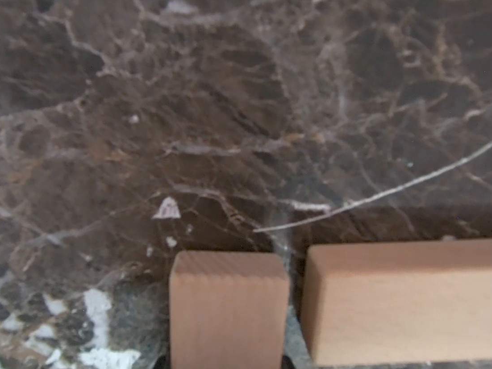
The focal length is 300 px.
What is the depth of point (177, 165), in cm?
7.7
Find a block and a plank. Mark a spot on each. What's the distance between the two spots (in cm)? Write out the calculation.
Block: at (481, 299), depth: about 7.8 cm
Plank: at (228, 289), depth: about 7.4 cm
Offset in the image plane: about 6.6 cm
Depth offset = 7.8 - 7.4 = 0.4 cm
Straight-line distance = sqrt(offset in the image plane^2 + depth offset^2) = sqrt(6.6^2 + 0.4^2) = 6.6 cm
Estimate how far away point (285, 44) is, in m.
0.07
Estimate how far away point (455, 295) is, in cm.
7.7
